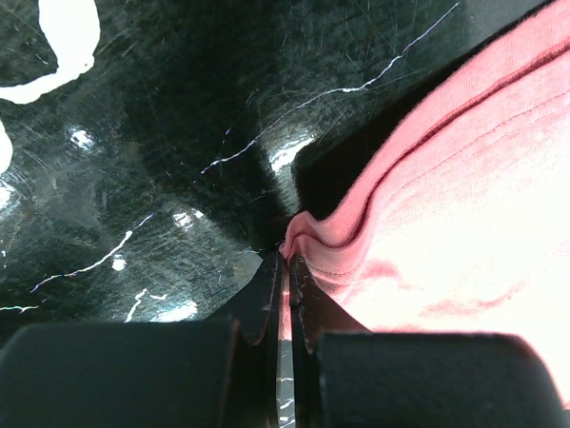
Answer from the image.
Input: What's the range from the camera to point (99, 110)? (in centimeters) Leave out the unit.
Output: 9.6
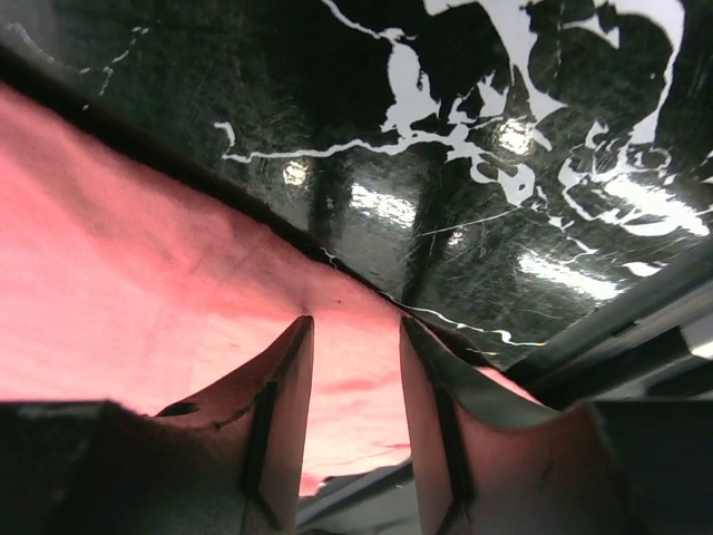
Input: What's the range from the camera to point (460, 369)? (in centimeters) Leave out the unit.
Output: 9.9
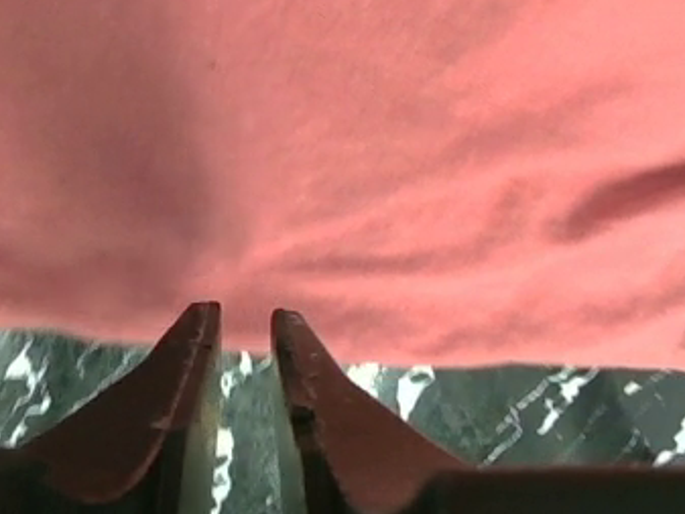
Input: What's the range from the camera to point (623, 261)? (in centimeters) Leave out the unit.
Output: 20.9
